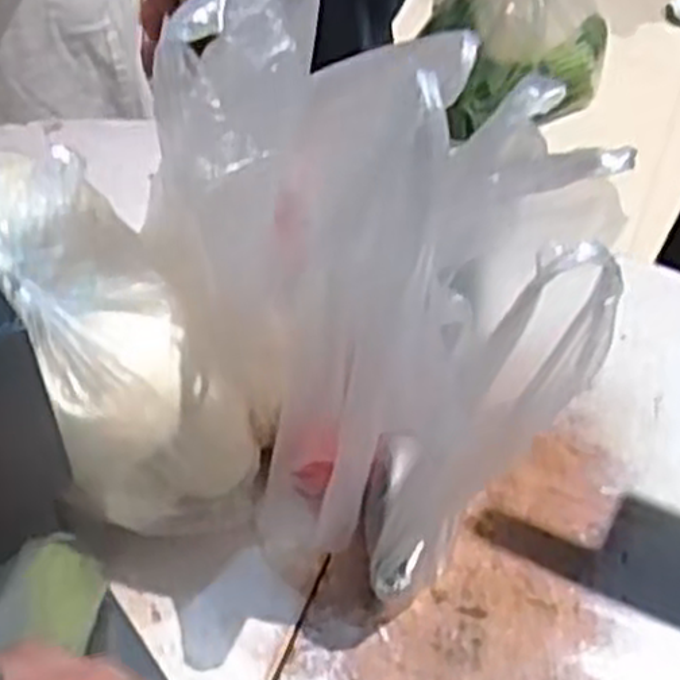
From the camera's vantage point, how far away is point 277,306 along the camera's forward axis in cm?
61.2

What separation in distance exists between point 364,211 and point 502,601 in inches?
12.87

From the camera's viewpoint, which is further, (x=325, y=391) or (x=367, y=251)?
(x=325, y=391)

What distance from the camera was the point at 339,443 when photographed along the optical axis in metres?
0.573

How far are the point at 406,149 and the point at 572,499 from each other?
1.194ft

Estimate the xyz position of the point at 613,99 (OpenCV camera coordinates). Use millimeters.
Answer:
(567, -500, 2130)

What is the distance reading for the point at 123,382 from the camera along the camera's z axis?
21.93 inches

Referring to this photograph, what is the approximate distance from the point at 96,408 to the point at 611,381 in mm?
415

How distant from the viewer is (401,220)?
0.475m

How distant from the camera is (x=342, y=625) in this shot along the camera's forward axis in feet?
2.211

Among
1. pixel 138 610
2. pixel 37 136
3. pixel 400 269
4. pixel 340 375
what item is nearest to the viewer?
pixel 400 269

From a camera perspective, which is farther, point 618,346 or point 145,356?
point 618,346

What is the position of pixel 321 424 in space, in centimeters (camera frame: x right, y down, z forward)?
(-1.0, 4.7, 57.2)

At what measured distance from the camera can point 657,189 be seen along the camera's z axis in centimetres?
209.1

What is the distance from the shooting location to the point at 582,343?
1.689 ft

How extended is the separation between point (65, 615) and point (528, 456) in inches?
14.07

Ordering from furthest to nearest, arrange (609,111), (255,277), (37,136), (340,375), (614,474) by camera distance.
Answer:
(609,111) → (37,136) → (614,474) → (255,277) → (340,375)

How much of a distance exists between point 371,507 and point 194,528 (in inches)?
4.70

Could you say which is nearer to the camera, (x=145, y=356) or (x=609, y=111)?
(x=145, y=356)

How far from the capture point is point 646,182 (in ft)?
6.880

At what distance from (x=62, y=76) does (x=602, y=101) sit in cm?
141.3

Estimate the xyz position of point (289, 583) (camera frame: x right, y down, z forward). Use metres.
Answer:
(-0.034, 0.163, 0.690)

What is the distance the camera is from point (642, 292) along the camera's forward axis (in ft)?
2.714
